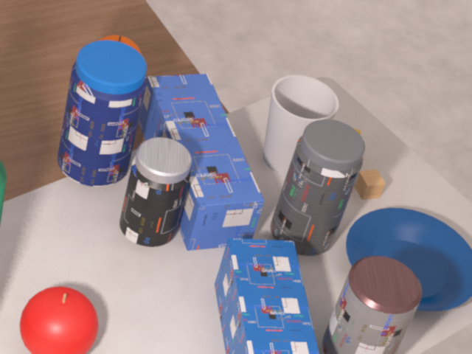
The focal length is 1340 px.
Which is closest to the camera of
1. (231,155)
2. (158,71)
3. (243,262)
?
(243,262)

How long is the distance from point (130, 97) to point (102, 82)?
0.04 m

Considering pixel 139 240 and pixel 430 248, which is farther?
pixel 430 248

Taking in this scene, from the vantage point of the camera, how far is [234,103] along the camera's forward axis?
270.7 centimetres

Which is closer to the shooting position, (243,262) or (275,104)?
(243,262)

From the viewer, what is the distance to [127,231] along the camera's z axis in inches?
55.39

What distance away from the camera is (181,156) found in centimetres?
136.5

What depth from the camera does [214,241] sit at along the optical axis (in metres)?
1.43

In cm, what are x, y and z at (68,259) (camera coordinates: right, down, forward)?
(-17.2, 8.5, 138.2)

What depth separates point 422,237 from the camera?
59.29 inches

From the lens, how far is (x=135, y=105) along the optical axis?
139.6 centimetres

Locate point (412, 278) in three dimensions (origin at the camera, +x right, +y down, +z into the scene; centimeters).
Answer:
(17.3, 9.9, 131.1)

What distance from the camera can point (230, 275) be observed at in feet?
4.38

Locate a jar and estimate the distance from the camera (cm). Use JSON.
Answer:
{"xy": [102, 113], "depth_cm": 138.5}

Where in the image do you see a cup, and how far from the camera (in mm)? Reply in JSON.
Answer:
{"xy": [290, 126], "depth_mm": 1485}

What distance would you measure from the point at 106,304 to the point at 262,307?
165mm

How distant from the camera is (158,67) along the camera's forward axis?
163.7 cm

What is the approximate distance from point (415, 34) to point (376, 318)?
71.28 inches

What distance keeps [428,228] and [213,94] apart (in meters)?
0.29
